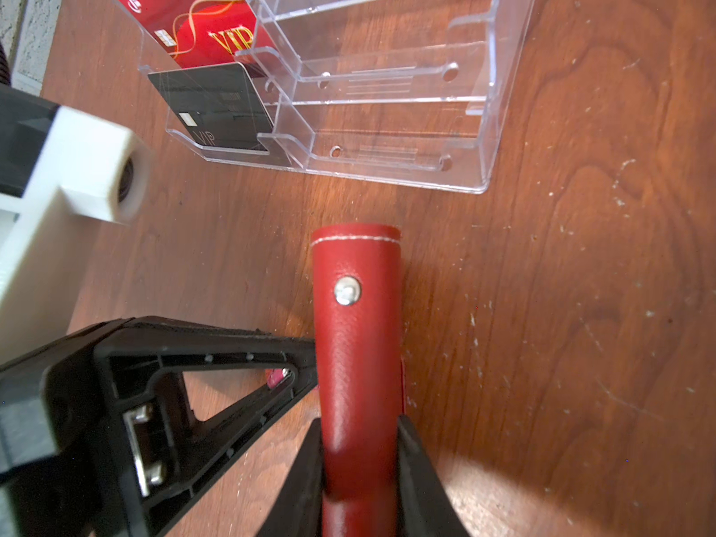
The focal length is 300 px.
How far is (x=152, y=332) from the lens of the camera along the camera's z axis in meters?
0.110

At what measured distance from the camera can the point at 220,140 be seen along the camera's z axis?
0.193 metres

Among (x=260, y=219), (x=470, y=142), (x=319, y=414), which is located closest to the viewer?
(x=470, y=142)

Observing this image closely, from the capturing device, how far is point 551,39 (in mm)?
122

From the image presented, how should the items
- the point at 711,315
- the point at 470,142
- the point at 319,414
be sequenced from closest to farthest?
the point at 711,315
the point at 470,142
the point at 319,414

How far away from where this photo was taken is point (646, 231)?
102 mm

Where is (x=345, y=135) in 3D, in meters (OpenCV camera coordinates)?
(-0.007, -0.068, 0.163)

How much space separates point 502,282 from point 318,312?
0.081 metres

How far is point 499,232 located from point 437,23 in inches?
4.09

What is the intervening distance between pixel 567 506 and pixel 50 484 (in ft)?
0.527

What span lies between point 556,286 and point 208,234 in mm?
207

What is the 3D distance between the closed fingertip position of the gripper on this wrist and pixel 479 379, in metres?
0.056

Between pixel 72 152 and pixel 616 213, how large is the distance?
0.603 ft

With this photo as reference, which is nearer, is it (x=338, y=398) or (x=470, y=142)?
(x=338, y=398)

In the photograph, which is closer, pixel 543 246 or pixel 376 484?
pixel 376 484

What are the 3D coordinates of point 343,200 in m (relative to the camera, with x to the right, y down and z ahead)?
(-0.008, -0.034, 0.162)

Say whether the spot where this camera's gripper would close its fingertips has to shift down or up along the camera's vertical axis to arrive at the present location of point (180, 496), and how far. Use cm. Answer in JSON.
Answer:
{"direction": "down", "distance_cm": 2.6}

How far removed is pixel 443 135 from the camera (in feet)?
0.454

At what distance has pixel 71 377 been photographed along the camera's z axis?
0.085 metres

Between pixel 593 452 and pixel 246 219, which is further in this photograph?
pixel 246 219

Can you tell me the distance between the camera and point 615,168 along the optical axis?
10.8cm

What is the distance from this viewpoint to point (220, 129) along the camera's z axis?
183 mm

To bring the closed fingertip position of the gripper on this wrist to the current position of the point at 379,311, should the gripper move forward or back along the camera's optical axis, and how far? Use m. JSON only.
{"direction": "back", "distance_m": 0.021}

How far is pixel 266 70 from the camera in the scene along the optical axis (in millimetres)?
138

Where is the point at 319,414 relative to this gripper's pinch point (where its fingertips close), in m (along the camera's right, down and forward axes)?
(-0.019, 0.021, 0.060)

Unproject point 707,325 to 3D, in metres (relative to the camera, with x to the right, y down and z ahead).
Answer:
(0.108, 0.016, 0.093)
